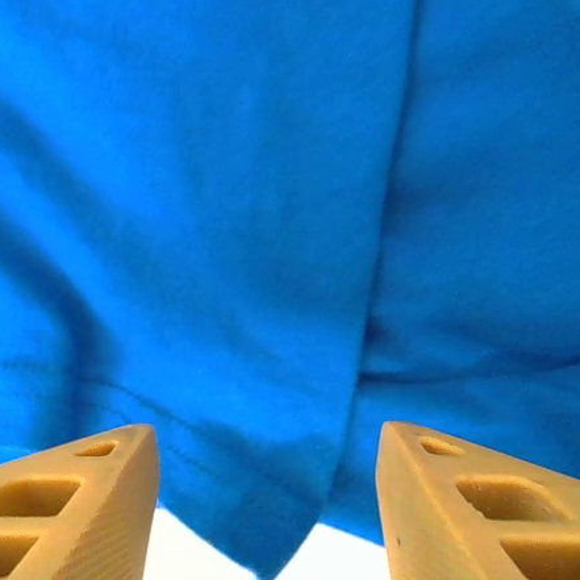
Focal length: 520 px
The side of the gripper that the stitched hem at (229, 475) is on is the left.
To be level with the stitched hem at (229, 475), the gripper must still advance 2.4 centimeters.
